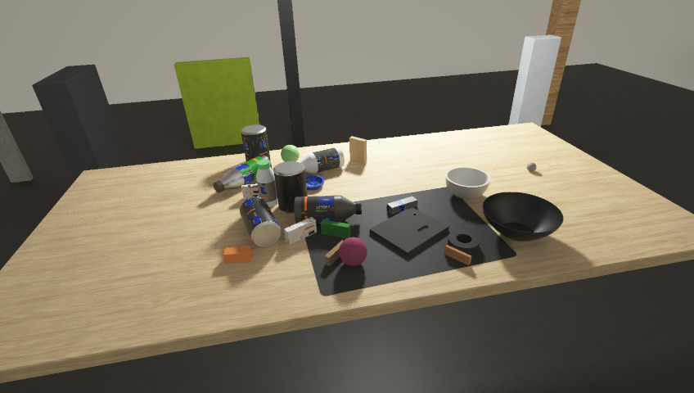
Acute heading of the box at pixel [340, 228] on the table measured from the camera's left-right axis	20°
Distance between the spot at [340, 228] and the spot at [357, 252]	11.4 centimetres
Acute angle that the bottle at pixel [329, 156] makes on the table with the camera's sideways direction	26°
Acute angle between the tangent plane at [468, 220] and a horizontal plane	0°
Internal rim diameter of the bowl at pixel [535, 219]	15.8 centimetres
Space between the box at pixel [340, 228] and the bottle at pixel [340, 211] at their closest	0.7 centimetres
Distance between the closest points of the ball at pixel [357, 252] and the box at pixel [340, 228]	5.1 centimetres
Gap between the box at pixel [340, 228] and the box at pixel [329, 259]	3.3 centimetres
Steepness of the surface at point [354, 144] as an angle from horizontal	89°
